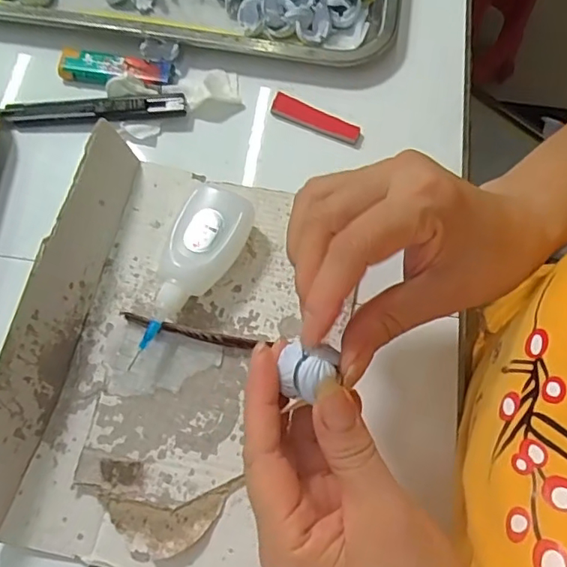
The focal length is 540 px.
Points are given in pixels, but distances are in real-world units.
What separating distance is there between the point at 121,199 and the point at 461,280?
0.215 m

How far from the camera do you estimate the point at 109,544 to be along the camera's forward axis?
0.281m

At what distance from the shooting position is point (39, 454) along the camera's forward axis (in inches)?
11.56

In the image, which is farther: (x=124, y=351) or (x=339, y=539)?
(x=124, y=351)

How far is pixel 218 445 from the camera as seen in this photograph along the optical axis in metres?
0.296

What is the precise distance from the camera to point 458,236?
0.216m

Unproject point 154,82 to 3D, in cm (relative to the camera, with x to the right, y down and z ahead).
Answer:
(-9.1, -14.1, 37.7)

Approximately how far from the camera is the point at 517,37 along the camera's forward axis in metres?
1.319

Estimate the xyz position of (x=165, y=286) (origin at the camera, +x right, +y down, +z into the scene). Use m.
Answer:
(-0.067, 0.002, 0.303)

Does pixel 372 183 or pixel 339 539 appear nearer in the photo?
pixel 339 539

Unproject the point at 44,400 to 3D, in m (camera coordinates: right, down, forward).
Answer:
(-0.131, 0.064, 0.294)

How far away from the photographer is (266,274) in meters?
0.336

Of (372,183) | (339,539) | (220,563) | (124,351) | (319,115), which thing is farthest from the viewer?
(319,115)

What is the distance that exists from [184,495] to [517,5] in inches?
54.02

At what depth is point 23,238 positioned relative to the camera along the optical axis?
0.370 m

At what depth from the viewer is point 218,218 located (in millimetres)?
315

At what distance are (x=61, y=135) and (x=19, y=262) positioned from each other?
0.306 feet

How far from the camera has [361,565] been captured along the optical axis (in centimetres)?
19.2

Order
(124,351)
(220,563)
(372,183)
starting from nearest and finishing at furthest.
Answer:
1. (372,183)
2. (220,563)
3. (124,351)

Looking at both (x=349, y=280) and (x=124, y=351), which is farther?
(x=124, y=351)

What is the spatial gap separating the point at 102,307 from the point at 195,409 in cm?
8.5

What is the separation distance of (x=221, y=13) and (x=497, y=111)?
736 mm

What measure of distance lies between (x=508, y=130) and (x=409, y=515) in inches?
36.16
